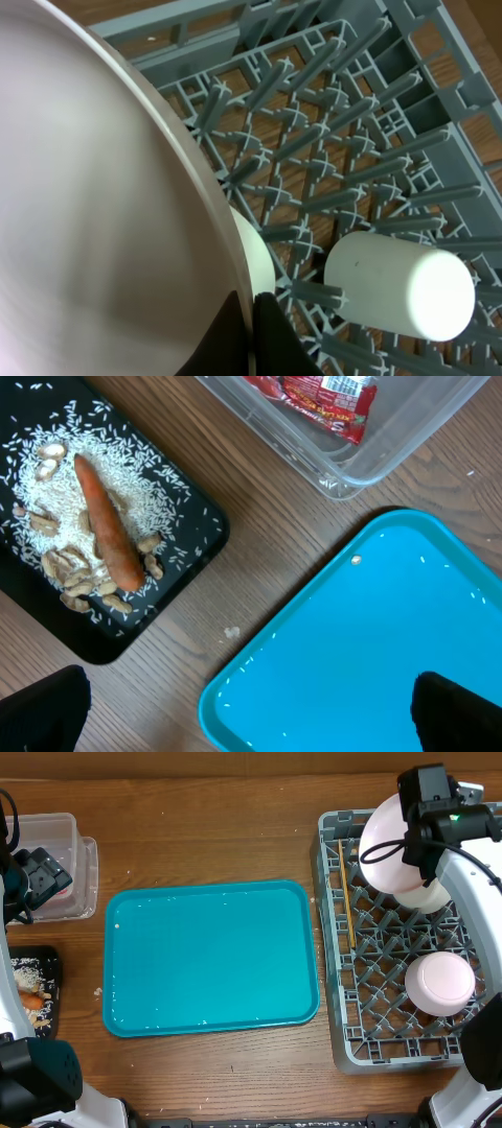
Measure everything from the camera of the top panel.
how wide the cup seen at (400, 288) is (inches)?
2.5
